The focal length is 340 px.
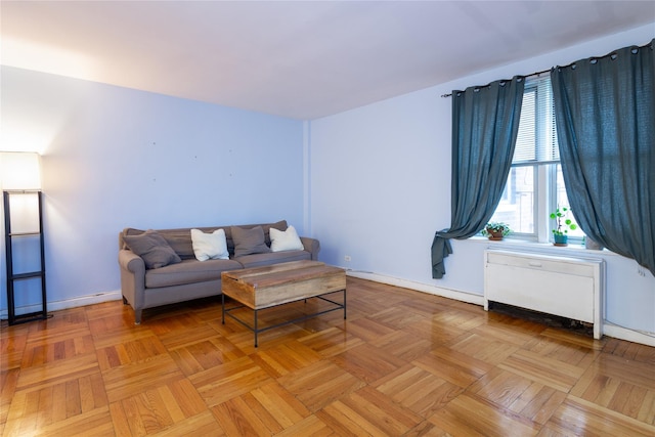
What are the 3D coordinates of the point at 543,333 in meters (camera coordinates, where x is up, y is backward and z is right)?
(-0.96, -2.83, 1.81)

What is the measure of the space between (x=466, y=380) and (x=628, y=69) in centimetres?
258

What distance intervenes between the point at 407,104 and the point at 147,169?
324 cm

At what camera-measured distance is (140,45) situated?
2.77 meters

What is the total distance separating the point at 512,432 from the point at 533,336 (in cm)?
139

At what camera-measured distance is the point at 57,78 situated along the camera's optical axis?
3467 mm

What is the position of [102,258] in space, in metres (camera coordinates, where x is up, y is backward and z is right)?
(-0.45, -3.77, -2.51)

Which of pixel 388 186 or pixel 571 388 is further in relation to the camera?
pixel 388 186

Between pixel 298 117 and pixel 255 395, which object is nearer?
pixel 255 395

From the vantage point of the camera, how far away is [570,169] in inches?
112

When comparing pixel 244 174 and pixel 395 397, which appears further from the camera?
pixel 244 174

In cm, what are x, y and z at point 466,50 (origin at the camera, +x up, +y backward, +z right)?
(148, -299, 123)

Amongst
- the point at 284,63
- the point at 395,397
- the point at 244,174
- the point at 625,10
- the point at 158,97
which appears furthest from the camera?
the point at 244,174

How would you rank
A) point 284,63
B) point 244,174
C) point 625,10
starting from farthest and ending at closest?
1. point 244,174
2. point 284,63
3. point 625,10

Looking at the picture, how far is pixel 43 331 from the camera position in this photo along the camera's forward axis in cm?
296

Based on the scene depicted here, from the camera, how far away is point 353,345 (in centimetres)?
262

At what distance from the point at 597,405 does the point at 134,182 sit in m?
4.52

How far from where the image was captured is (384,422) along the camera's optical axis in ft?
5.63

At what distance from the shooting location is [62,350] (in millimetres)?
2562

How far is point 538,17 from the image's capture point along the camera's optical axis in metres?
2.45

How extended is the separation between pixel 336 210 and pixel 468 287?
2.24 m

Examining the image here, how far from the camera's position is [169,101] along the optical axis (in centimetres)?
415

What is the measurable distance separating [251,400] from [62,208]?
3068 mm
